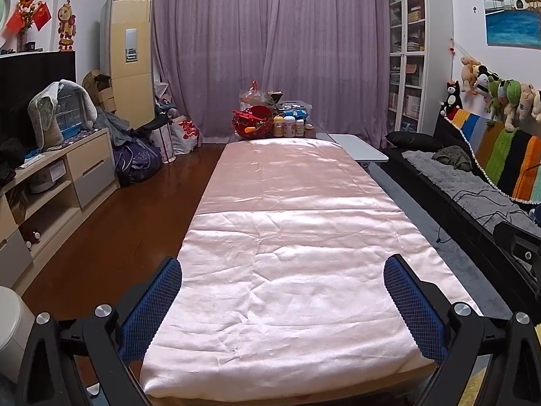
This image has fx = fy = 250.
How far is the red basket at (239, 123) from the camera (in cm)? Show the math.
Real span ≈ 20.8 cm
Edge pixels: (232, 124), (272, 121)
Span in the image = √((272 - 232)² + (124 - 121)²) = 40 px
Distance from the camera = focal length × real span / span in the image = 250 × 20.8 / 40 = 130.0 cm
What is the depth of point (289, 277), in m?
0.408
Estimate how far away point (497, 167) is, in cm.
115.7
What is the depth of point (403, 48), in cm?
192.8
